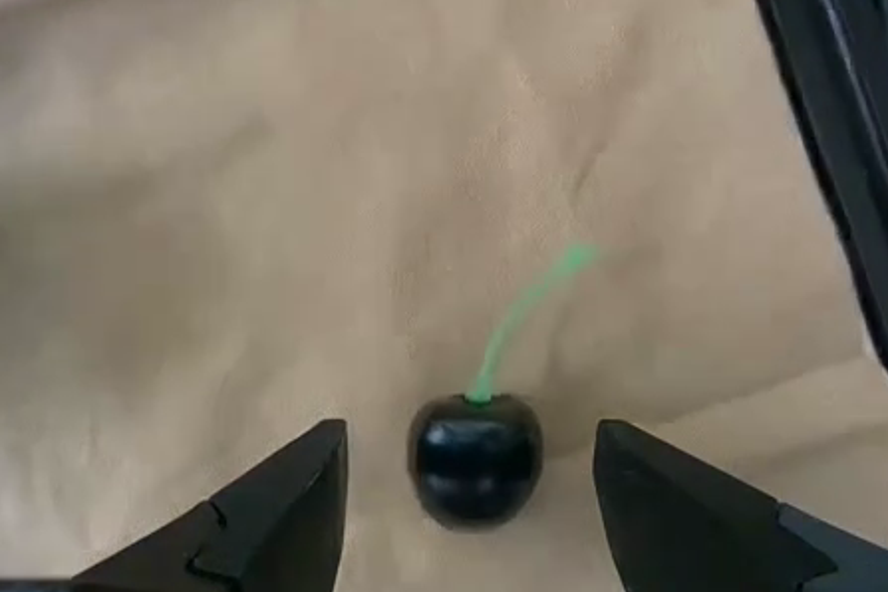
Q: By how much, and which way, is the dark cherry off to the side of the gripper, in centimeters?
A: Left by 0.2 cm.
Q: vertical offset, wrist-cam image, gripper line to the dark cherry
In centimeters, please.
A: Up by 0.2 cm.
